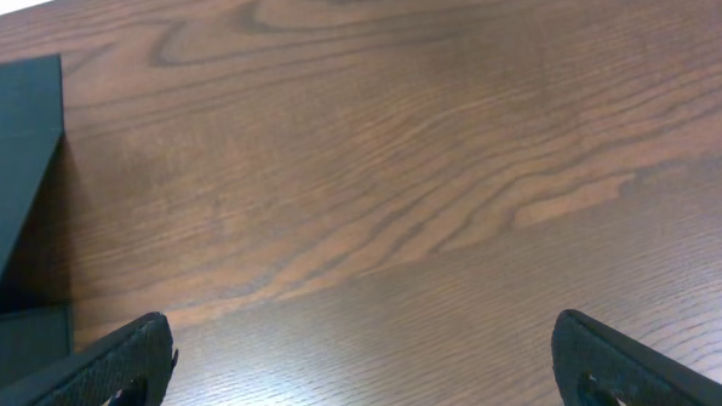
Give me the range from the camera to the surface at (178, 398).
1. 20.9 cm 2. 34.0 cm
2. 34.0 cm
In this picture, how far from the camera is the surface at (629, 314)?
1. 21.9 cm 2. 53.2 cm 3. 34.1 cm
3. 34.1 cm
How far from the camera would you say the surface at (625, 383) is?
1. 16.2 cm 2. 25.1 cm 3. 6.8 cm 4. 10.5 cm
3. 6.8 cm
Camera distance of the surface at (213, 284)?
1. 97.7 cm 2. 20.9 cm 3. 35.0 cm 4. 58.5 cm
3. 35.0 cm
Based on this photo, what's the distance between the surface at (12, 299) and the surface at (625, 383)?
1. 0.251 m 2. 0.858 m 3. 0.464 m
3. 0.464 m
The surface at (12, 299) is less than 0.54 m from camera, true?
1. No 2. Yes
2. Yes
